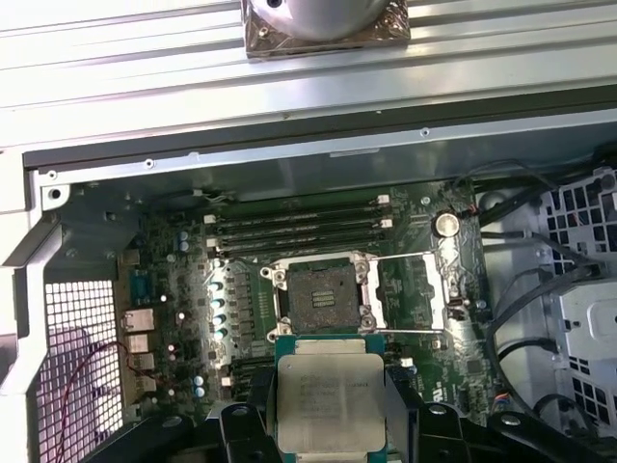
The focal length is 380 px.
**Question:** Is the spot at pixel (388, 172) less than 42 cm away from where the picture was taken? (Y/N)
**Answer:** Y

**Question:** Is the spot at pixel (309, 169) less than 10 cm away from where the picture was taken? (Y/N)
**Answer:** N

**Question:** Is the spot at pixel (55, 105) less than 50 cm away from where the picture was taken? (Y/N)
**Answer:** Y

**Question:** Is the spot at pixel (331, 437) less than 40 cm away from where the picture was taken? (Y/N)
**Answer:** Y

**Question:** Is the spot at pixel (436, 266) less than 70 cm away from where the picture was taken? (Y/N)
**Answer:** Y

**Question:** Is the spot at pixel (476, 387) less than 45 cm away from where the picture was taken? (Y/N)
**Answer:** Y

